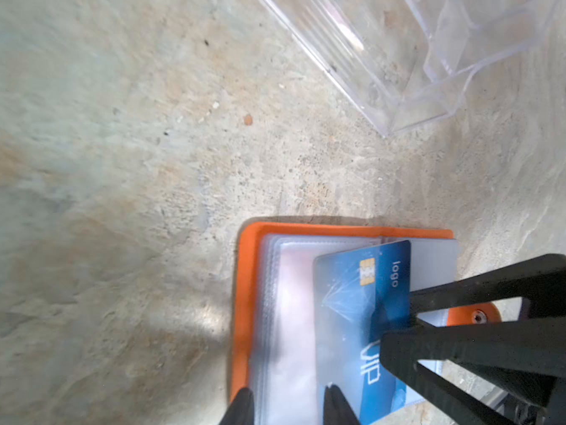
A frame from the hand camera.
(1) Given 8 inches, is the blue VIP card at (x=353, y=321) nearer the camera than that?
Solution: yep
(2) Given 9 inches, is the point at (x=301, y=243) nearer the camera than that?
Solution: yep
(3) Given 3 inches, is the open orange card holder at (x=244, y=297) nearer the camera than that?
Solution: nope
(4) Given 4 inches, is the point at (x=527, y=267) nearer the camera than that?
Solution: nope
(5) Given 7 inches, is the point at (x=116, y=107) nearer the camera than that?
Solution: yep
